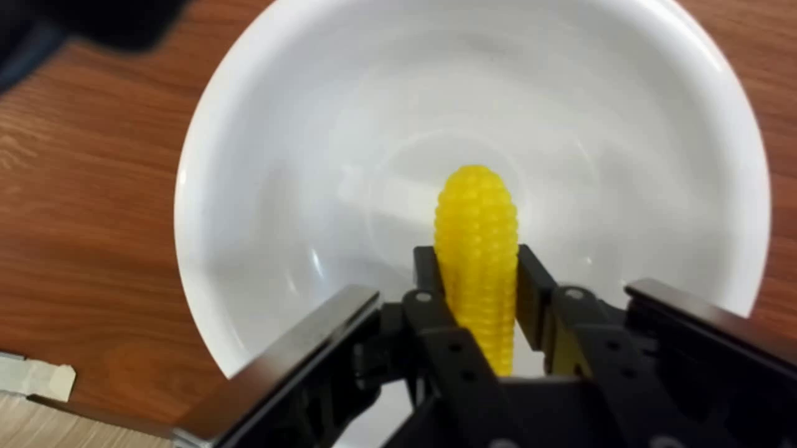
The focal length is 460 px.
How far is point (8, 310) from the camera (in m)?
0.27
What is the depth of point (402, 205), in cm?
23.3
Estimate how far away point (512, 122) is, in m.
0.22
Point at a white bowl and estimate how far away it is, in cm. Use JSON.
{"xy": [348, 125], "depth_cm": 22.0}
